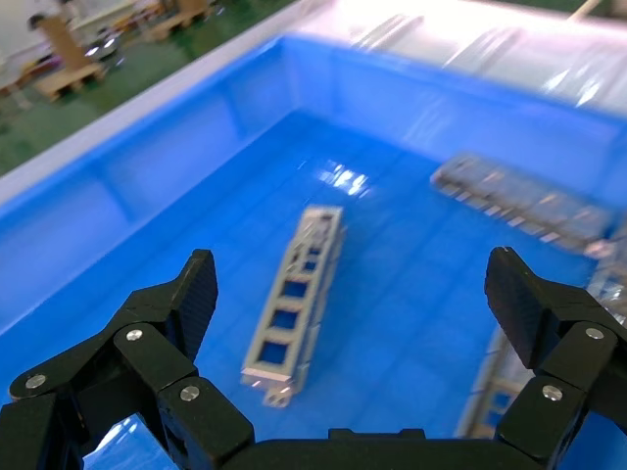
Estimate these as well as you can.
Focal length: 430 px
Q1. Say the depth of the surface at (193, 382). Answer in a sentence.
A1. From the lens, the surface at (193, 382) is about 89 mm away.

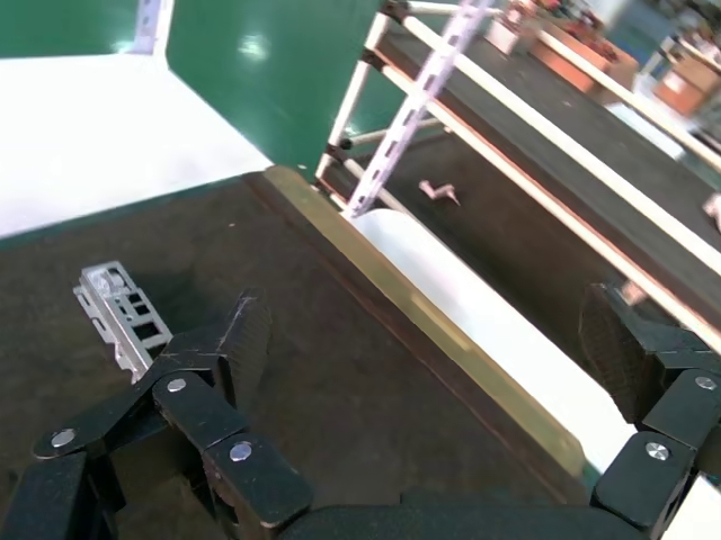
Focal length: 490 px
Q2. Say the depth of the surface at (648, 223). Answer in a sentence.
A2. From the lens, the surface at (648, 223) is about 929 mm away.

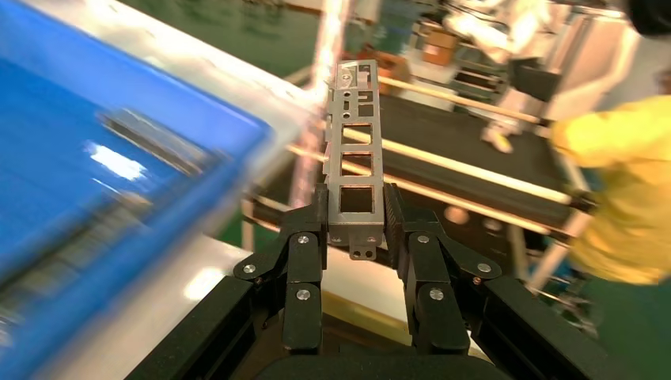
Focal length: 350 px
Q3. Say the depth of the surface at (24, 241). Answer in a sentence.
A3. From the lens, the surface at (24, 241) is about 245 mm away.

